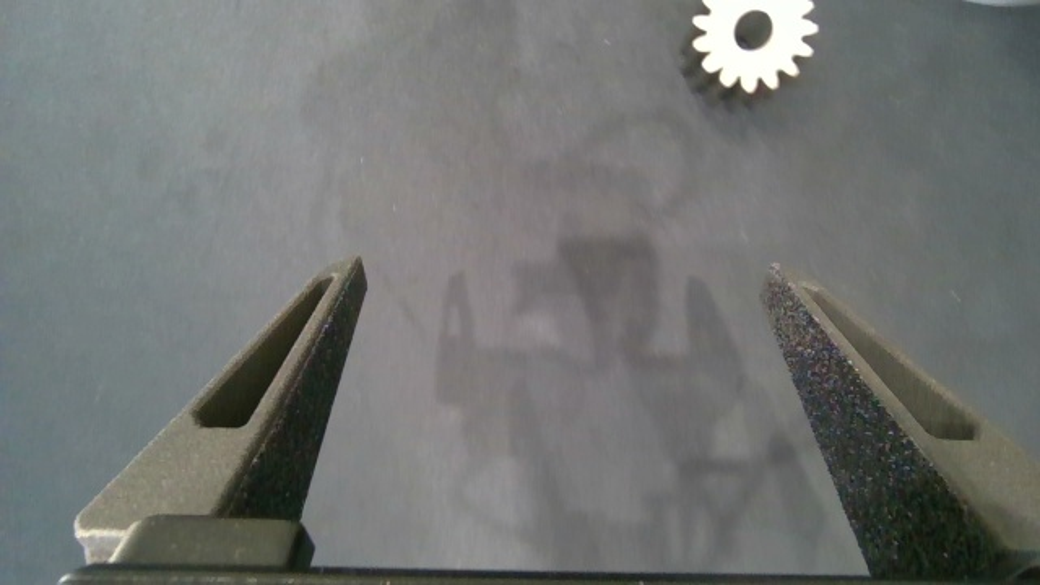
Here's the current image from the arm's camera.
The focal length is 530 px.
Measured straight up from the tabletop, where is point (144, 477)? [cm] roughly 16.6 cm
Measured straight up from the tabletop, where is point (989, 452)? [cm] roughly 15.1 cm
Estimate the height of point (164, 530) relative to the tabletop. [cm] roughly 17.3 cm
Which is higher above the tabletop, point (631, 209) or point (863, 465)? point (863, 465)
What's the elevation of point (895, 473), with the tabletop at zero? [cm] roughly 14.7 cm
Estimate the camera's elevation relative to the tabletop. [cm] roughly 22.8 cm
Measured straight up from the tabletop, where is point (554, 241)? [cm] roughly 0.0 cm
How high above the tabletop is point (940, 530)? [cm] roughly 15.6 cm
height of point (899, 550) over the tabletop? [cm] roughly 14.8 cm
